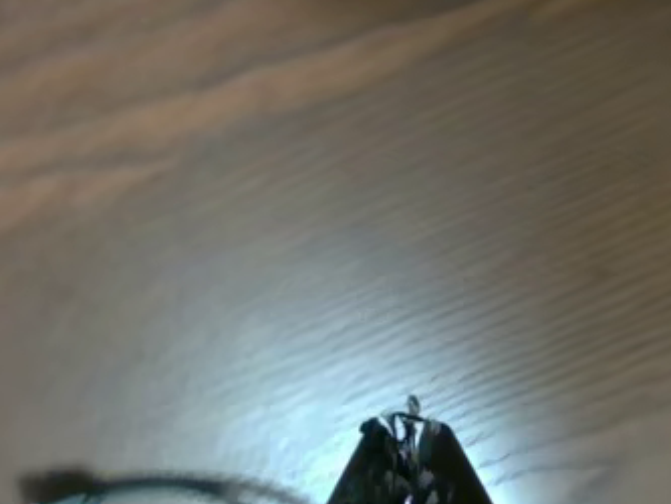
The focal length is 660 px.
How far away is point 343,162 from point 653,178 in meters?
0.119

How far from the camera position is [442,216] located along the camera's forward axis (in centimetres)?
24.6

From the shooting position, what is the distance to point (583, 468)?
0.858 ft

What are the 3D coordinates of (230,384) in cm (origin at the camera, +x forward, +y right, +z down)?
(26.0, -4.0, 5.1)

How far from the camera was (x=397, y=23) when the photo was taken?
0.235m

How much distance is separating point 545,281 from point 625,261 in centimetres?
3.3

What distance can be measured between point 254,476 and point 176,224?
0.345 ft

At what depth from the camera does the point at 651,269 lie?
9.72 inches

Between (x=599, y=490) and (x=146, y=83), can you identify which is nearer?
(x=146, y=83)

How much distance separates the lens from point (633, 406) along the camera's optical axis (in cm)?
25.6

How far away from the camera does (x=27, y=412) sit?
10.40 inches

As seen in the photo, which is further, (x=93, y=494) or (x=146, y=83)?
(x=93, y=494)

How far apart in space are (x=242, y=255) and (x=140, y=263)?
1.52 inches

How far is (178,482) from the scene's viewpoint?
0.877 ft

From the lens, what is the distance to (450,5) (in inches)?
9.20

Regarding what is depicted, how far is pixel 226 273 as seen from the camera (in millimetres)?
253

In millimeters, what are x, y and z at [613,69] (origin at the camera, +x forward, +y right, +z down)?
(235, 104, -68)

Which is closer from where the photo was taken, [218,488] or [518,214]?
[518,214]

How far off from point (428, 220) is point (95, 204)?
12.4 centimetres

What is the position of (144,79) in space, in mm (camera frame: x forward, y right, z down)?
(242, -68, -62)

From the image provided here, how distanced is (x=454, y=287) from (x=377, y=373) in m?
0.046
